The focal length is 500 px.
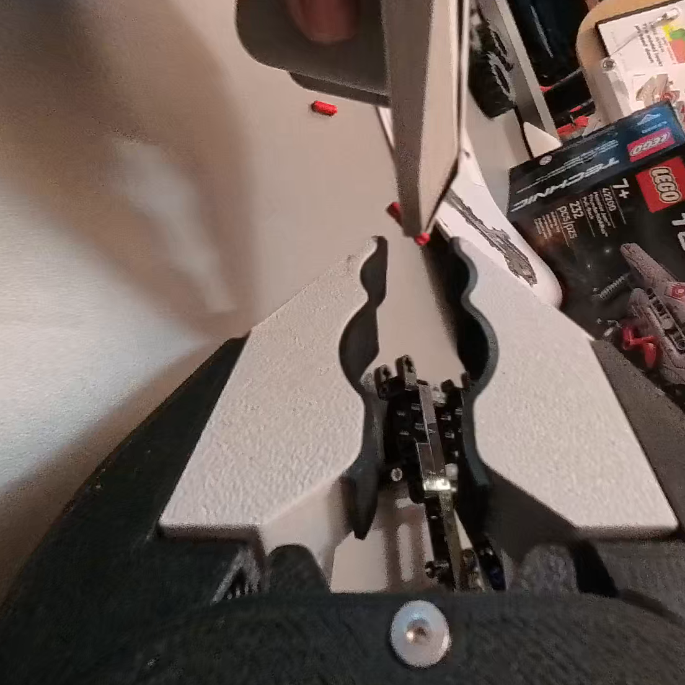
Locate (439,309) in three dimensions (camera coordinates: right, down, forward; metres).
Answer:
(0.055, -0.020, 0.269)

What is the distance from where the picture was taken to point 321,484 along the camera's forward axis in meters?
0.072

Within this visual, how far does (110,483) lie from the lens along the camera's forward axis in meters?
0.076

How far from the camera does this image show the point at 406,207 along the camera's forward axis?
0.137 metres

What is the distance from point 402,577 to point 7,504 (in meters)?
0.130

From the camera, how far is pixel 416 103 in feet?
0.386

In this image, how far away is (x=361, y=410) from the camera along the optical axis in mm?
81

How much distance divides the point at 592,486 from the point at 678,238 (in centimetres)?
31.4

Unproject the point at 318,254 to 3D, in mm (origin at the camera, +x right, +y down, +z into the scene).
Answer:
(-8, -38, 212)

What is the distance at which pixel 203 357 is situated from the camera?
6.38 inches

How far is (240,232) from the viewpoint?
0.610ft

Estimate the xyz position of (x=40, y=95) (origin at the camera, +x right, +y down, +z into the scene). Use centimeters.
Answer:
(-8.3, -7.1, 14.8)

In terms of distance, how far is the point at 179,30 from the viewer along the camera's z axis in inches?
7.52

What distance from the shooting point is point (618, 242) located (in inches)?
12.72
